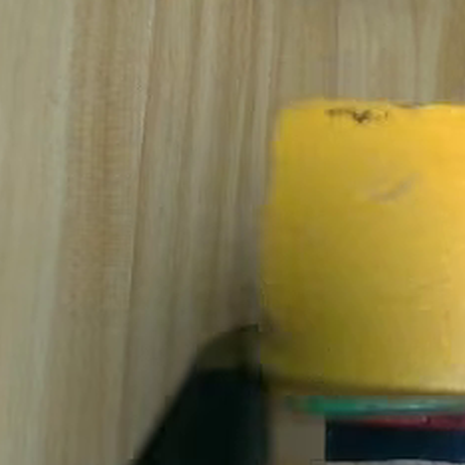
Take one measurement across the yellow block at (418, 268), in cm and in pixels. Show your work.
Physical size ≈ 3.8 cm
Endpoints: (416, 392), (421, 108)
Size in pixels = √((421 − 416)² + (392 − 108)²) = 284 px
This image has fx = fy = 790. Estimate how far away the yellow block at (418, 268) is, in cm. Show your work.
Distance = focal length × physical size ÷ size in pixels = 790 × 3.8 ÷ 284 = 10.6 cm
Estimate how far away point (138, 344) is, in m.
0.228
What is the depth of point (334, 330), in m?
0.099
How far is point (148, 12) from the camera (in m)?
0.249
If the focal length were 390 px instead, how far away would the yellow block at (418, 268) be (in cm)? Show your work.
Distance = focal length × physical size ÷ size in pixels = 390 × 3.8 ÷ 284 = 5.2 cm
